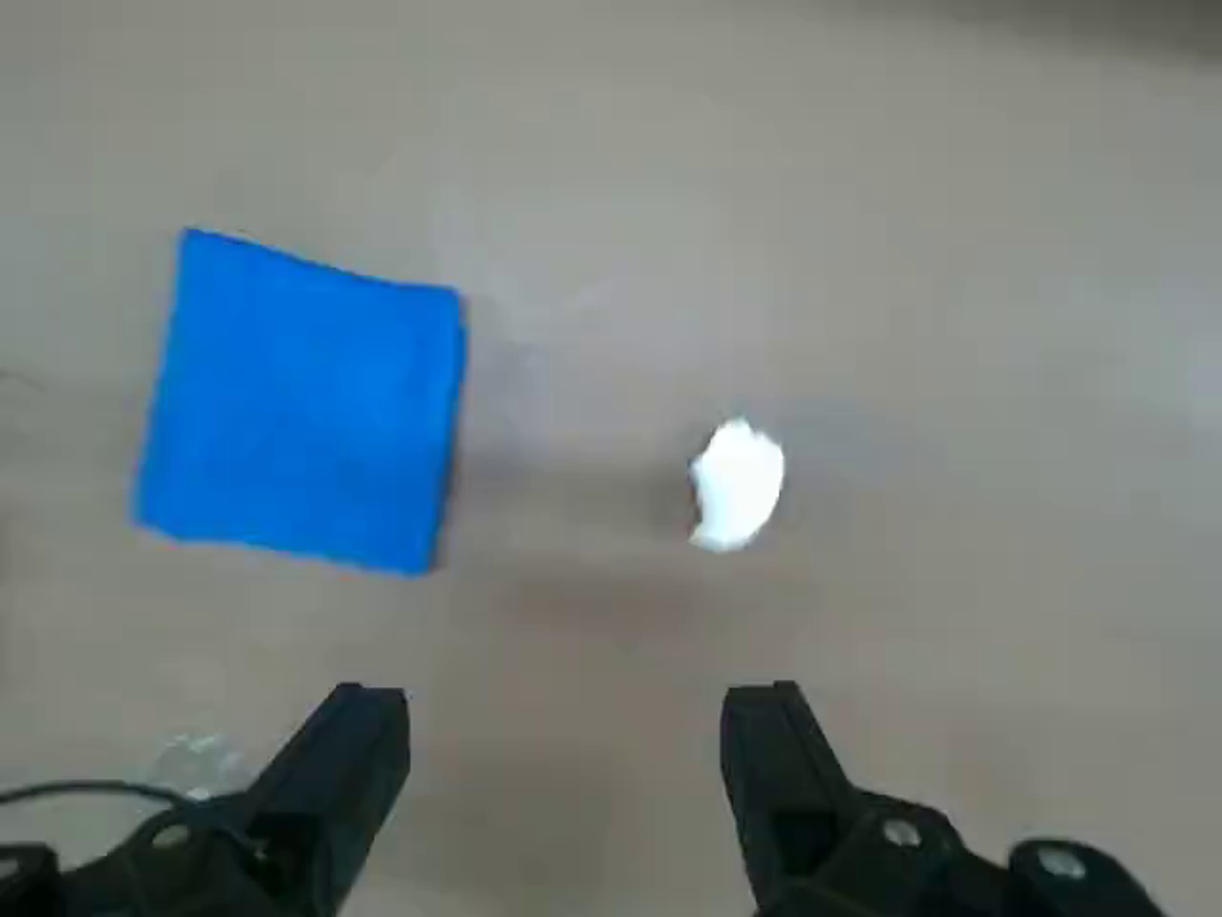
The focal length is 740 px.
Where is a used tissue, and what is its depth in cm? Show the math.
Location: (736, 488)
Endpoints: (692, 543), (768, 436)
Apparent span = √((768 - 692)² + (543 - 436)²) = 131 px
Real span ≈ 8.7 cm
Distance from the camera = focal length × real span / apparent span = 740 × 8.7 / 131 = 49.1 cm
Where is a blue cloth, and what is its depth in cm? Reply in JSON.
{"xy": [298, 400], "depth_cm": 45.6}
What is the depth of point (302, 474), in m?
0.462
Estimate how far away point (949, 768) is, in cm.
53.2
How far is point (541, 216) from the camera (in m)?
0.466
